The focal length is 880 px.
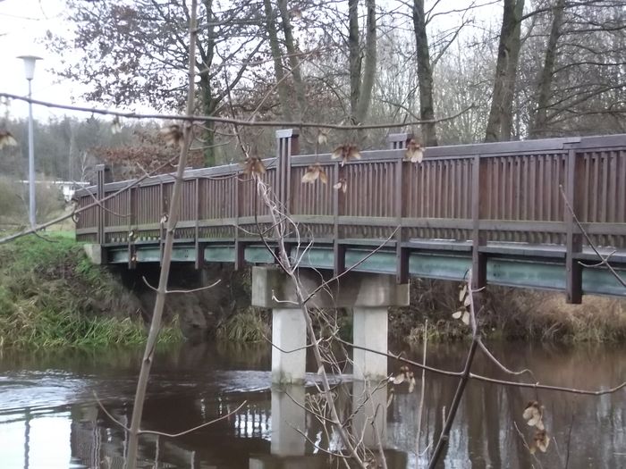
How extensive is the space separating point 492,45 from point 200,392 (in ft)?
41.8

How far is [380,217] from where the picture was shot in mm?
11625

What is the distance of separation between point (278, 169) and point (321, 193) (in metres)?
1.26

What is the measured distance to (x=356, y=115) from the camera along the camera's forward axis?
70.7 ft

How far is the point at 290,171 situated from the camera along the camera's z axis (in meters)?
13.7

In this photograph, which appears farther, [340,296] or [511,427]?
[340,296]

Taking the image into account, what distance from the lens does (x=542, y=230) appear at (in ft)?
29.4

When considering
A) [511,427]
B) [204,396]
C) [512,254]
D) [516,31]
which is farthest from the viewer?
[516,31]

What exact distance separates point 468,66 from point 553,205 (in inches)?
963

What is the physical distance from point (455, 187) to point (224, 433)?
4733mm

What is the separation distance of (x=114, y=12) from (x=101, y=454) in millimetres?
14917

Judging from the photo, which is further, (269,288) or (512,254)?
(269,288)

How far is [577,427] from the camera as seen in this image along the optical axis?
39.9 feet

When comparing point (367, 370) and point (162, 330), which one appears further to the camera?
point (162, 330)

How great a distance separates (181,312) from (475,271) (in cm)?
1347

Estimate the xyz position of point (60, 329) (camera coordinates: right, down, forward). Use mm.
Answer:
(-5737, 2153, 19922)

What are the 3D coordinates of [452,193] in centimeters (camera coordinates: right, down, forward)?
(165, -49, 1038)

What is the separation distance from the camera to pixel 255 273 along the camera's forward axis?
14.6m

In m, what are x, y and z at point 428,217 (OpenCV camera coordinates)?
(1.42, -0.21, 10.78)

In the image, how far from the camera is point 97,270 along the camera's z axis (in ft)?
68.7

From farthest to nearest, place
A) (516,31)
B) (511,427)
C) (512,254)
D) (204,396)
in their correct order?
1. (516,31)
2. (204,396)
3. (511,427)
4. (512,254)

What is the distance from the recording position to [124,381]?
1558cm

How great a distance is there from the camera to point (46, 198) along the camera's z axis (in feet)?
80.6
